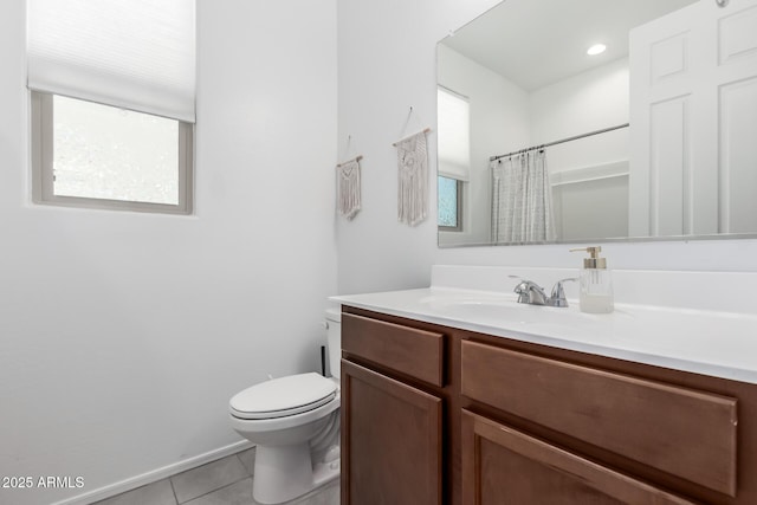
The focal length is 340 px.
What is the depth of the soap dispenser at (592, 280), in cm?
89.8
